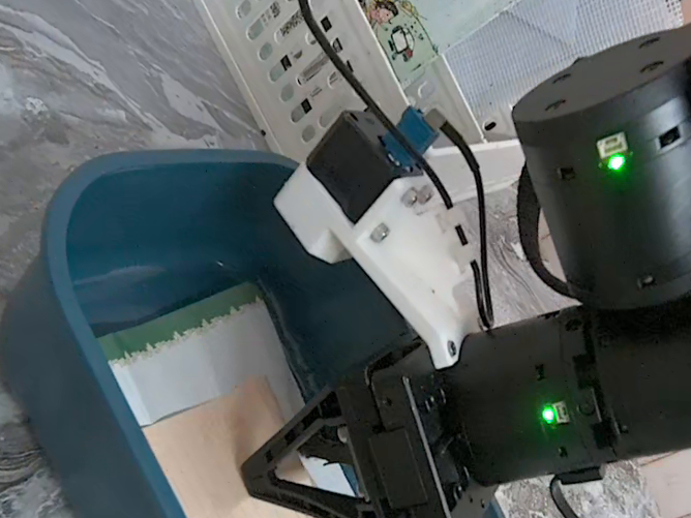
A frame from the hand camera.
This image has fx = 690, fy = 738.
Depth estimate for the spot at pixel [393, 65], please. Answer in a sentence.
Relative to the camera, the spot at pixel [393, 65] sits at a depth of 0.42 meters.
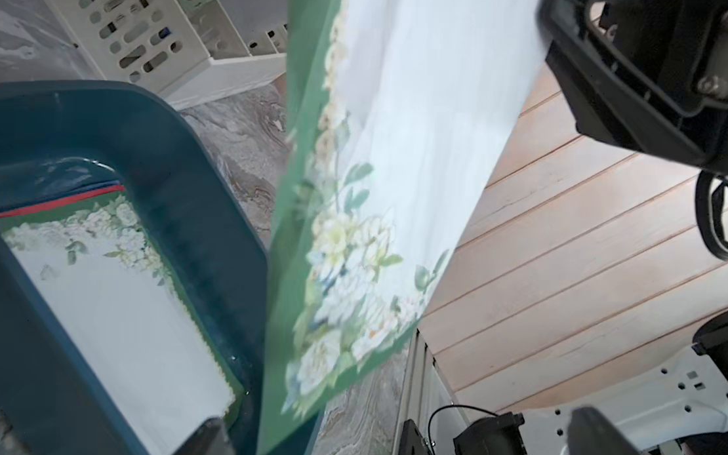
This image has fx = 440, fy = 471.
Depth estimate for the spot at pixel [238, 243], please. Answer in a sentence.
Relative to the camera, the spot at pixel [238, 243] sits at a depth of 0.35 meters.
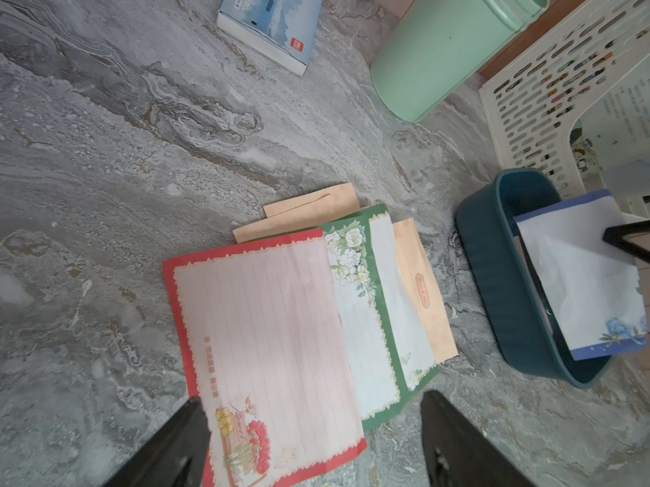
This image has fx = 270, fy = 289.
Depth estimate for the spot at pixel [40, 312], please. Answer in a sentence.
Relative to the camera, the spot at pixel [40, 312] sits at a depth of 0.16 meters.
